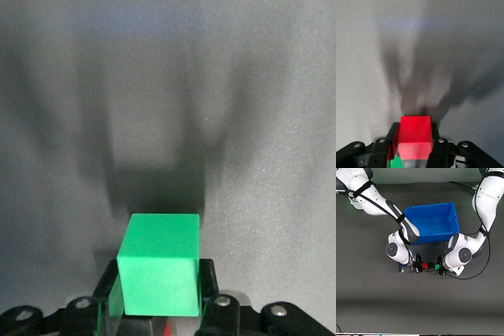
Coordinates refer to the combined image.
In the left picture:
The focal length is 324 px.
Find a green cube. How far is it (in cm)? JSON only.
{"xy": [159, 264], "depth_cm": 13.8}
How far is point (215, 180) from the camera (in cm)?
16.6
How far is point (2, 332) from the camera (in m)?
0.100
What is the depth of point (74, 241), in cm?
19.4
